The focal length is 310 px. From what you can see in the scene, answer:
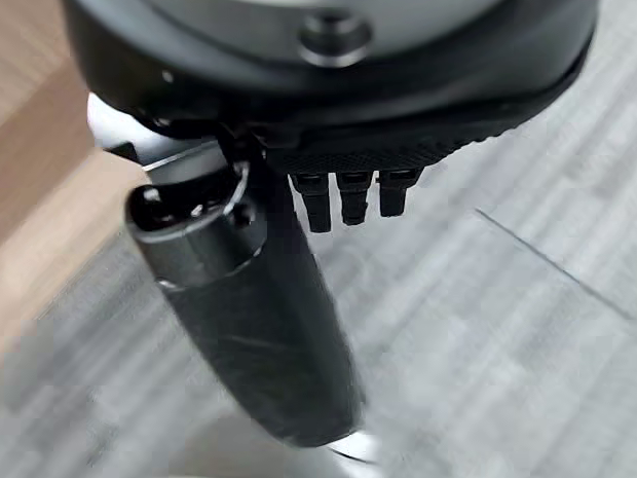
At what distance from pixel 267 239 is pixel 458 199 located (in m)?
0.596

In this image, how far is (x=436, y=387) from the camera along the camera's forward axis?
516 millimetres

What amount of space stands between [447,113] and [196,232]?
0.052 meters

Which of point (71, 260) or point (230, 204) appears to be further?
point (71, 260)

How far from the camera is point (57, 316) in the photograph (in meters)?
0.583

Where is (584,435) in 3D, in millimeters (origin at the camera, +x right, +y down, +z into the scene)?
(420, 310, 478)

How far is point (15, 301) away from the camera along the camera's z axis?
561 millimetres

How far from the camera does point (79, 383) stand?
0.554 m

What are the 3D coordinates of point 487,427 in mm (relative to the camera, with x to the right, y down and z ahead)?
(273, 304, 495)

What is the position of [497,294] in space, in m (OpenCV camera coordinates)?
(0.314, 0.098, 0.544)

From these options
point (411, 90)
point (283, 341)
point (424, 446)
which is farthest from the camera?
point (424, 446)

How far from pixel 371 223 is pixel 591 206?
15.66 inches

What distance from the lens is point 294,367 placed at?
0.080m

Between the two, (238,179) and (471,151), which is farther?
(471,151)

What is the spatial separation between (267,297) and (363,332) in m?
0.508

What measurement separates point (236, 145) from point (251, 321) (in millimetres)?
39

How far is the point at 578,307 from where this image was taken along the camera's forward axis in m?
0.528

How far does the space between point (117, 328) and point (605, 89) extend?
105.6 cm

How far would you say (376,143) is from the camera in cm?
6.3

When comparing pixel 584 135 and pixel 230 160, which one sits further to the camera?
pixel 584 135

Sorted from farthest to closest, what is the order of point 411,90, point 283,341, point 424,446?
point 424,446 > point 283,341 > point 411,90

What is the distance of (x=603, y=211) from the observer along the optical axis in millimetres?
565

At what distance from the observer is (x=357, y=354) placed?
1.765 ft
